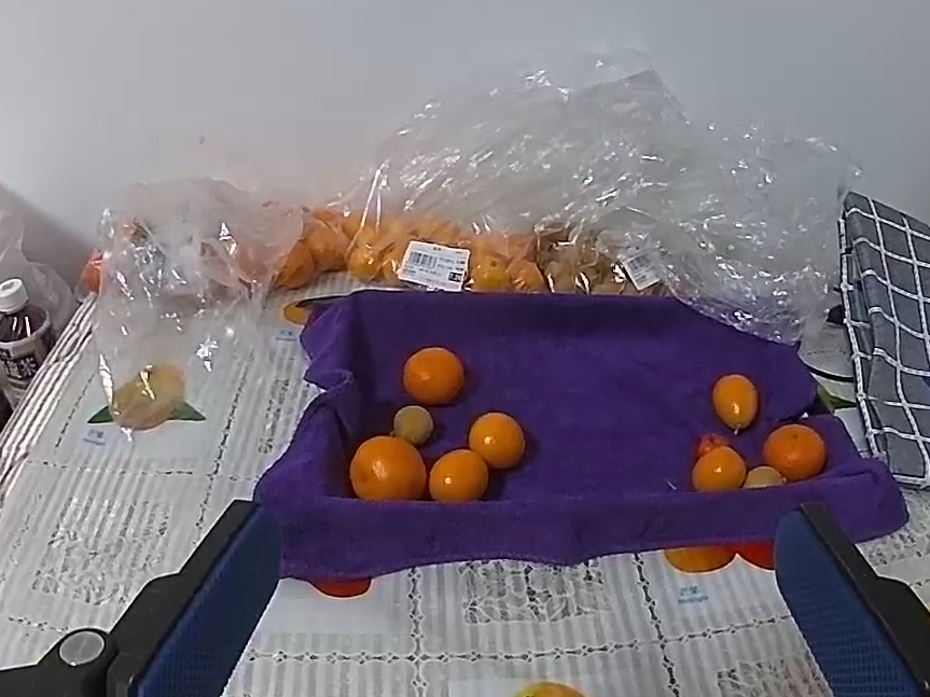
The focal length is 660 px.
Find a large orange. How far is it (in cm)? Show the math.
Position in the image: (386, 471)
Opposite edges: (350, 468), (425, 468)
Apparent size = 425 - 350 = 75 px
Actual size ~ 4.1 cm
Distance = focal length * actual size / apparent size = 660 * 4.1 / 75 = 36.1 cm
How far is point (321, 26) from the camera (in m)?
0.540
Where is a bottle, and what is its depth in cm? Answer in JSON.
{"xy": [21, 334], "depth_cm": 45.0}
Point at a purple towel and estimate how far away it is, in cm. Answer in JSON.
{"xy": [607, 384], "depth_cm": 47.7}
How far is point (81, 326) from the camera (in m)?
0.470
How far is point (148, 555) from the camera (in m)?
0.312
